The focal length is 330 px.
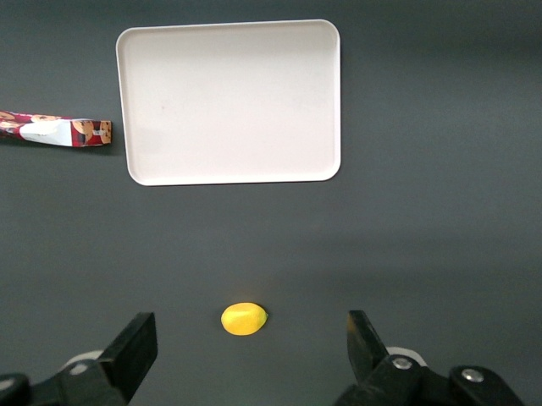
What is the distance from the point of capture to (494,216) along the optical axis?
23.11 inches

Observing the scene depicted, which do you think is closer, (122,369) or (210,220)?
(122,369)

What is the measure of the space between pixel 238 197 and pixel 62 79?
370mm

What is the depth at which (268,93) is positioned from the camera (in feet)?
1.851

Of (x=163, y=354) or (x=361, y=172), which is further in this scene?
(x=163, y=354)

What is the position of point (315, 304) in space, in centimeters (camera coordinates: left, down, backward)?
(-8.0, 18.5, -62.8)

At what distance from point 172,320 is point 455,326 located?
1.797 feet

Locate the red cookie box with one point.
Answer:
(55,130)

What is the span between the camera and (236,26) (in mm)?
548

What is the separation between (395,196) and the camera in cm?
58.7

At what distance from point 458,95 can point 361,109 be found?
0.165 m

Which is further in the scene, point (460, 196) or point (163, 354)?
point (163, 354)

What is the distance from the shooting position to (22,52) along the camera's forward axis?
22.28 inches

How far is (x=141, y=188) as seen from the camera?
23.64 inches

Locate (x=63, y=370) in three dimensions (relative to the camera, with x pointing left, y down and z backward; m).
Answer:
(0.067, 0.052, -0.104)

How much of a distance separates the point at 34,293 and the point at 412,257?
733mm

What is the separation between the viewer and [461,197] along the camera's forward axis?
0.583 m

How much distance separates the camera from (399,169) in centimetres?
57.9
